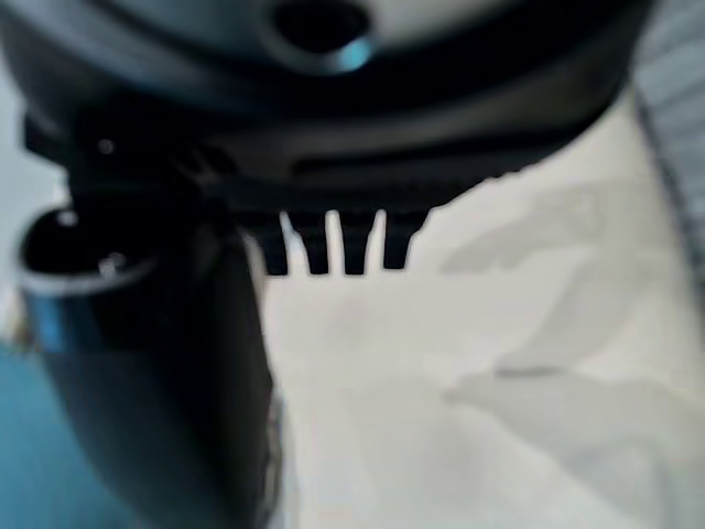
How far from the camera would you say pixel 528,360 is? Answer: 26.1 cm.
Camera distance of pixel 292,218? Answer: 9.1 cm.
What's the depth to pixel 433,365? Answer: 32.8 cm.
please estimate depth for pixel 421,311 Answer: 35.6 cm.
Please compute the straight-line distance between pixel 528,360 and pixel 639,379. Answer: 6.8 cm.
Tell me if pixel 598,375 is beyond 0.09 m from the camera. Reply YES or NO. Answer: YES.
